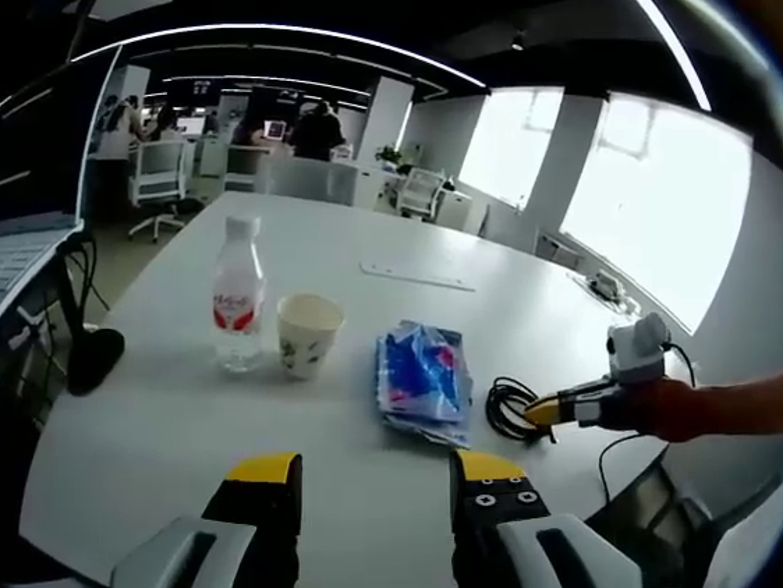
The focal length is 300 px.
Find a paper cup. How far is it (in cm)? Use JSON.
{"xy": [307, 335], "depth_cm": 28.6}
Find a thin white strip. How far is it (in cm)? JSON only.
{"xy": [421, 271], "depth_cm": 70.5}
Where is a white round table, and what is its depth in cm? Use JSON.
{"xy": [187, 428], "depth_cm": 22.9}
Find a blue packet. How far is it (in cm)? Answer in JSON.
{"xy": [421, 378], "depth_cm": 31.8}
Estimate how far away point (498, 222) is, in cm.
155.2
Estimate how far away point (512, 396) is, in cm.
39.6
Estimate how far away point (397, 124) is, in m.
4.802
